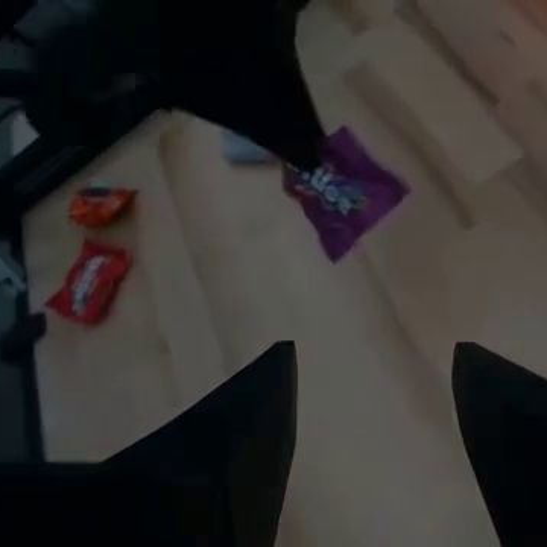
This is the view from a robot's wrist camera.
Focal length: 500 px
- How far should the hand move laterally to line up with the purple candy @ [348, 195]?
- 0.3 cm left
- In the tool frame, what's the up-or-down component of the offset to the purple candy @ [348, 195] from the tool axis?
- 0.6 cm up
- how far left or right do the fingers have to go to be in line with the red candy @ [81, 301]
- 25.1 cm left
- In the direction the gripper is pointing, how far off is the purple candy @ [348, 195]?
- 15.6 cm
- How deep is the red candy @ [81, 301] relative to the fingertips, in the gripper's pointing direction?
- 33.3 cm
